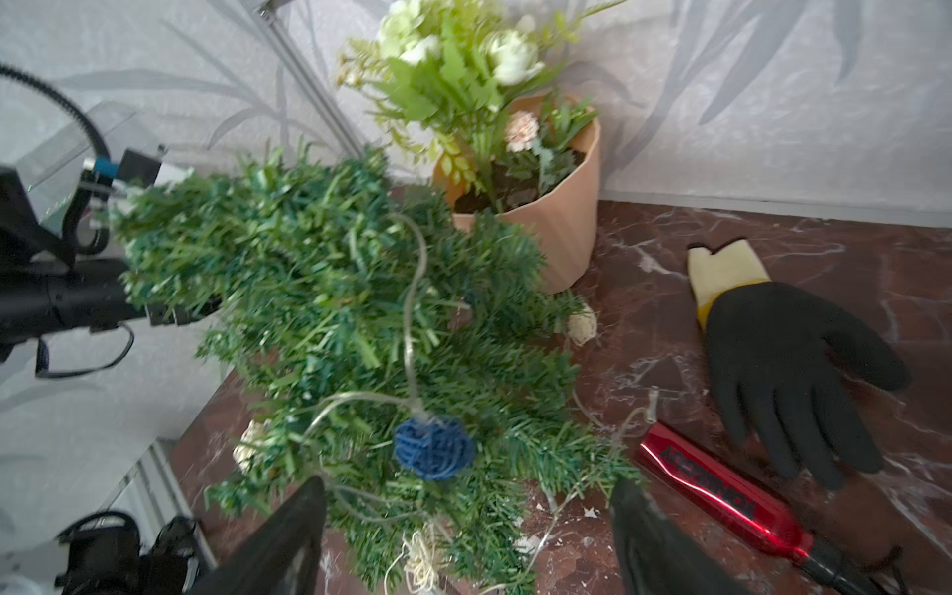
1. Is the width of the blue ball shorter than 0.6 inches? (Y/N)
N
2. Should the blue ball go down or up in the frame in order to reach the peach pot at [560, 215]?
up
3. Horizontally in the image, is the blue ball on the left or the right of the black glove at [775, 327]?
left
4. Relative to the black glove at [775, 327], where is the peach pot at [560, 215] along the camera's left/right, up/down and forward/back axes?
left: 8.0 inches, up: 4.2 inches and forward: 0.9 inches
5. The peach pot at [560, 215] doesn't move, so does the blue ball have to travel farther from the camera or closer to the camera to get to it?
farther
